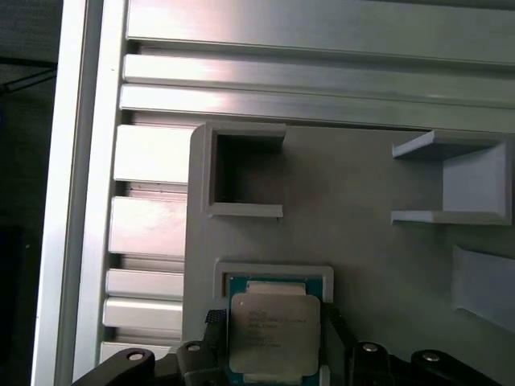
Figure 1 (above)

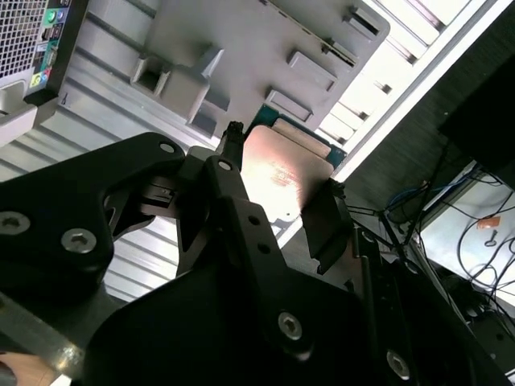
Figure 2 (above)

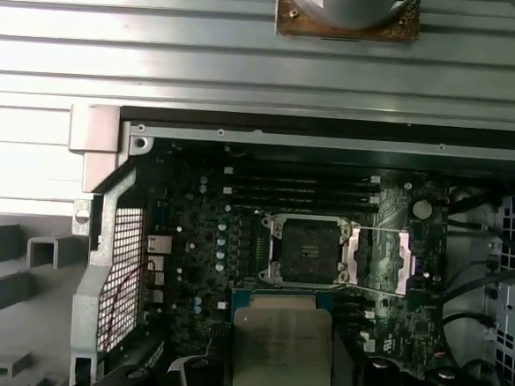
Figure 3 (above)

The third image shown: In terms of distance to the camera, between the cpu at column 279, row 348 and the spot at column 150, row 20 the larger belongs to the spot at column 150, row 20.
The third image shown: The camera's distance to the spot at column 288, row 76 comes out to 39.2 centimetres.
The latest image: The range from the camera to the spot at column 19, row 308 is 37.6 centimetres.
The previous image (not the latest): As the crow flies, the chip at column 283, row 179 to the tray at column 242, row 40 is 25.1 centimetres.
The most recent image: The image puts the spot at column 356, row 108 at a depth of 39.0 centimetres.
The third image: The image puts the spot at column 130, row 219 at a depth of 27.6 centimetres.
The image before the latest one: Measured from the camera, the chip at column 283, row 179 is 14.6 centimetres away.
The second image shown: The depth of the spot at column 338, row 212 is 13.1 centimetres.
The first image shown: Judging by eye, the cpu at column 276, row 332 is 14.9 centimetres from the camera.
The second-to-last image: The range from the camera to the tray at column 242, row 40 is 34.0 centimetres.
